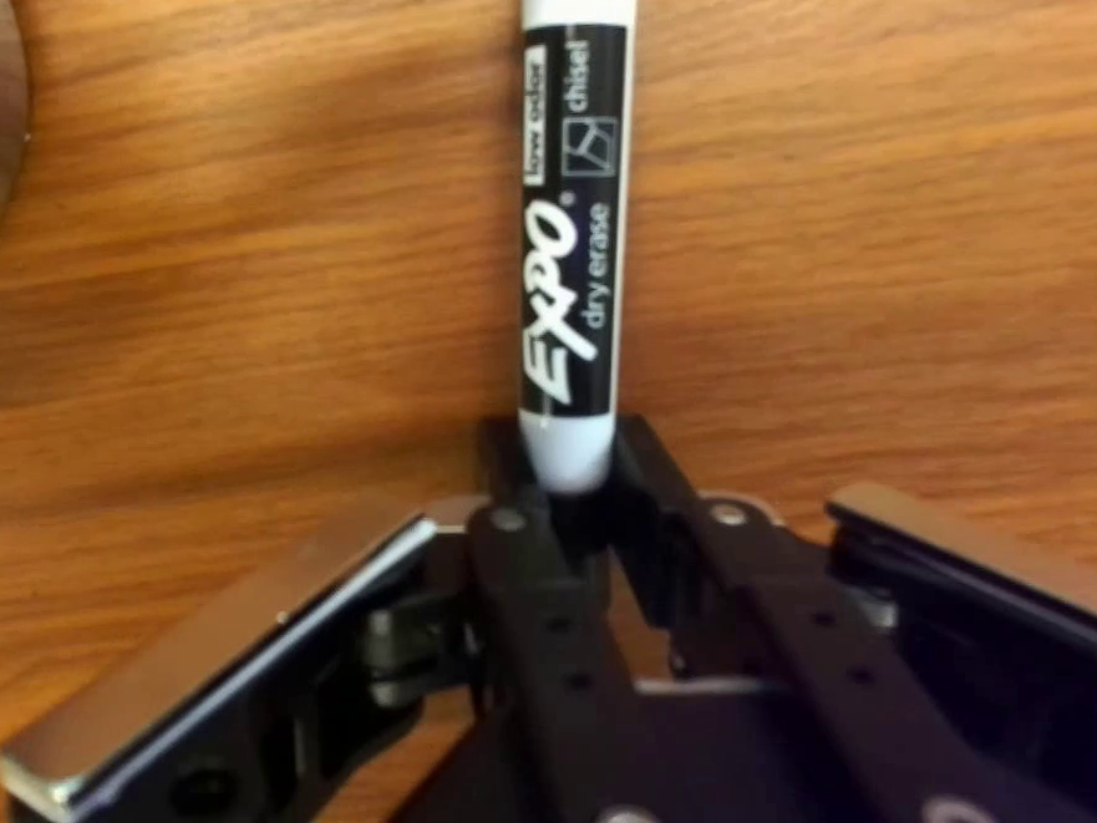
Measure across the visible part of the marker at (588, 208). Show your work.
Real size ≈ 1.6 cm
Endpoints: (522, 206), (625, 210)
Apparent size = √((625 - 522)² + (210 - 206)²) = 103 px
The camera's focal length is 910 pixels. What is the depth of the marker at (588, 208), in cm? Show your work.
Distance = focal length · real size / apparent size = 910 · 1.6 / 103 = 14.1 cm
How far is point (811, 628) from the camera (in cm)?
9.5
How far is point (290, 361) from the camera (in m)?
0.178
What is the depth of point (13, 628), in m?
0.197
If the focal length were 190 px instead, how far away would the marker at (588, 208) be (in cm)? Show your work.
Distance = focal length · real size / apparent size = 190 · 1.6 / 103 = 3.0 cm
